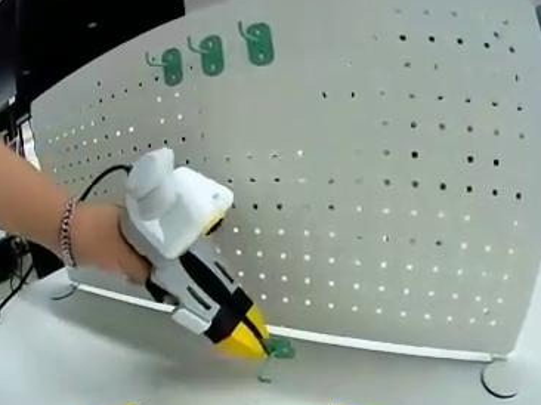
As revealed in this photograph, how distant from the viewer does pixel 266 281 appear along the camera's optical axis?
33.7 cm

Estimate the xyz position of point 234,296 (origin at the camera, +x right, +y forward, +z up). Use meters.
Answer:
(-0.033, 0.277, -0.086)

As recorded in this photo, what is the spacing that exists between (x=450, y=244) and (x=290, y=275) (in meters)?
0.168

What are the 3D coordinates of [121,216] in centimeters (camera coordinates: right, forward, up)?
(-11.9, 23.2, -0.8)

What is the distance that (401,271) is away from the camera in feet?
0.909

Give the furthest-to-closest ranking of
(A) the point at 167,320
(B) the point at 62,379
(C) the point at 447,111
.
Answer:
(A) the point at 167,320 → (B) the point at 62,379 → (C) the point at 447,111

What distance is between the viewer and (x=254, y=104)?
294 millimetres

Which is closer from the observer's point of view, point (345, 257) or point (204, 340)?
point (345, 257)

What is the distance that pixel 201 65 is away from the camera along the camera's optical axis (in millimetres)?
302

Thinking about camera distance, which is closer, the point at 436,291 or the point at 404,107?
the point at 404,107

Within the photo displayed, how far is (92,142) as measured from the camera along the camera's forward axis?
390 millimetres

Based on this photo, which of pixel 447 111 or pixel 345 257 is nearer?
pixel 447 111

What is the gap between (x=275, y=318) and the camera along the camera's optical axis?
13.57 inches

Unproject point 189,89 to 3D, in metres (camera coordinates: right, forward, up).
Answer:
(-0.081, 0.314, 0.124)

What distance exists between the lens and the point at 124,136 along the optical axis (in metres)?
0.364

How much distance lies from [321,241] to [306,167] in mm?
73

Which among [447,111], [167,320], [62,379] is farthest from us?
[167,320]

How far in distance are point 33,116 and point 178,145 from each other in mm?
354

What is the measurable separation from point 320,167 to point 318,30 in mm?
130

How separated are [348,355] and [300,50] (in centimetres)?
30.7

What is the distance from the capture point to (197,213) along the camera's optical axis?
0.220 m

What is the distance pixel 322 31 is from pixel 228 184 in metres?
0.182

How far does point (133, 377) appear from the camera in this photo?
0.272 m
